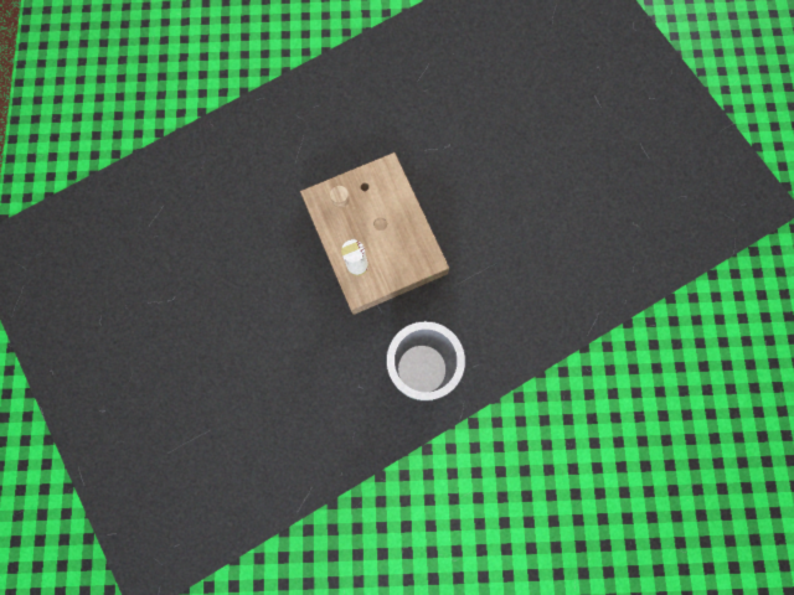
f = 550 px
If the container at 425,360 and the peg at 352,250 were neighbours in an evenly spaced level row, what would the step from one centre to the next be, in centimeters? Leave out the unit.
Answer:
9.0
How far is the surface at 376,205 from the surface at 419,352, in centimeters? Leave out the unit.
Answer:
11.7
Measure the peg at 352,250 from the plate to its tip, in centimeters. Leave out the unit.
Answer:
3.9
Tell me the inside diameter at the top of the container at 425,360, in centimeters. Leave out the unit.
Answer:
3.9
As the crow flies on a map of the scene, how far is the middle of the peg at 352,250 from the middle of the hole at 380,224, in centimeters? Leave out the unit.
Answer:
3.7
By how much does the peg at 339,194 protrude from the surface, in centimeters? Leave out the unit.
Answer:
1.1
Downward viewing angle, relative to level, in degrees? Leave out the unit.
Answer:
78
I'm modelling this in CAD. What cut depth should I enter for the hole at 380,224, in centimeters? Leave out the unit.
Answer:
0.3
